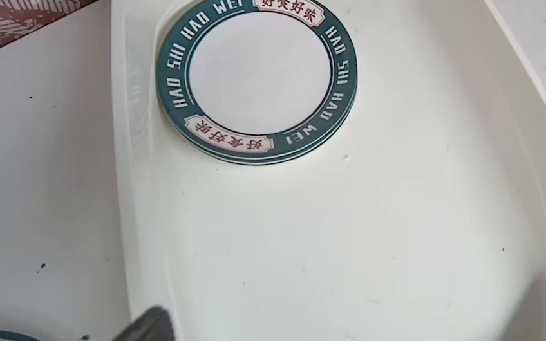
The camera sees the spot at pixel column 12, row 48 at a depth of 0.466 m.
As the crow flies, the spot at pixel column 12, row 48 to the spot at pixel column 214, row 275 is 0.283 m.
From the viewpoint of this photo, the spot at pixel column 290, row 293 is 0.369 m away.
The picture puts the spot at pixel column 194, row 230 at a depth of 0.388 m.
